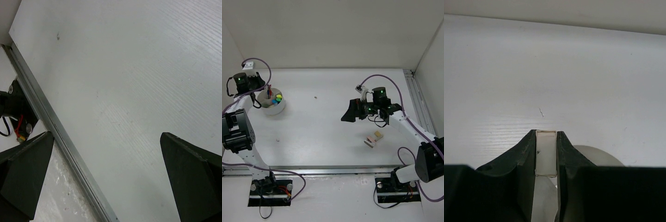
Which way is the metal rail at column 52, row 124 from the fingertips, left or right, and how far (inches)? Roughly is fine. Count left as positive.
5
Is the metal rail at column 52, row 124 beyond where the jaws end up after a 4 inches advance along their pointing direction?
yes
